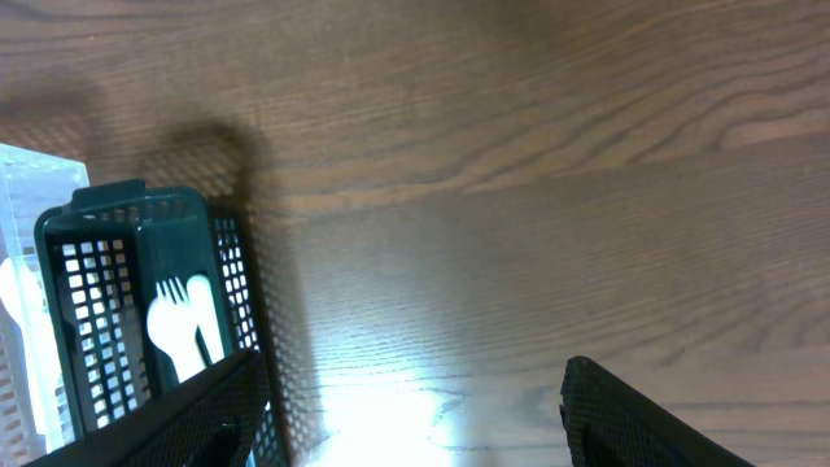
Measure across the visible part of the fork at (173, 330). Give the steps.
Physical size ≈ 4.3 cm
Edges: (152, 339), (196, 322)
Size in pixels = sqrt((196 - 152)^2 + (339 - 322)^2) = 47 px
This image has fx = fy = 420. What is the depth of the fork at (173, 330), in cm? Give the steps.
Depth = focal length * physical size / size in pixels = 420 * 4.3 / 47 = 38.4 cm
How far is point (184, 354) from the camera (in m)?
0.377
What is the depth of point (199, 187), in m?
0.382
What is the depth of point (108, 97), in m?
0.383
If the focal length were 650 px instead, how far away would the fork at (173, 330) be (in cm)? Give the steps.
Depth = focal length * physical size / size in pixels = 650 * 4.3 / 47 = 59.5 cm
